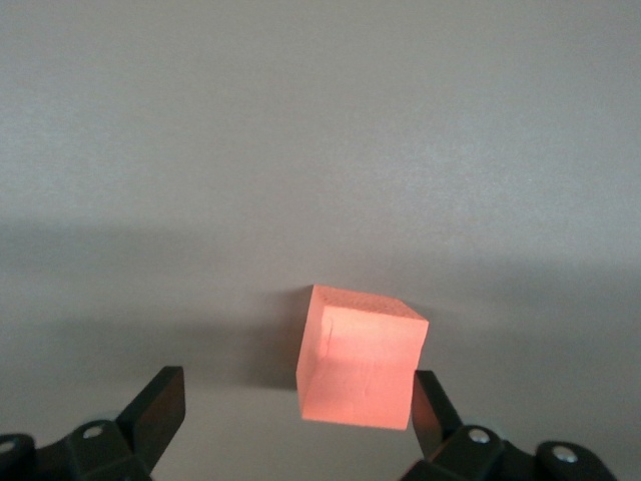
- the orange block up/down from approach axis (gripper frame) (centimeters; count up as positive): +0.9
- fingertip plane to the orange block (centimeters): 3.9
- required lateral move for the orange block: right
